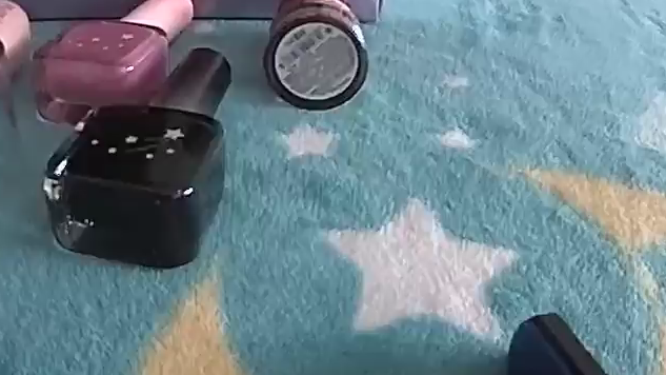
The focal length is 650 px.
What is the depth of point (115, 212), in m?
0.13
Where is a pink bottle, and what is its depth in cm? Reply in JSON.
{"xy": [95, 64], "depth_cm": 17.4}
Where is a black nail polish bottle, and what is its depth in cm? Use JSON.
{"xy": [136, 183], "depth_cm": 12.5}
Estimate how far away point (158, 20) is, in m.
0.21
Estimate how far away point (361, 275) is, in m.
0.13
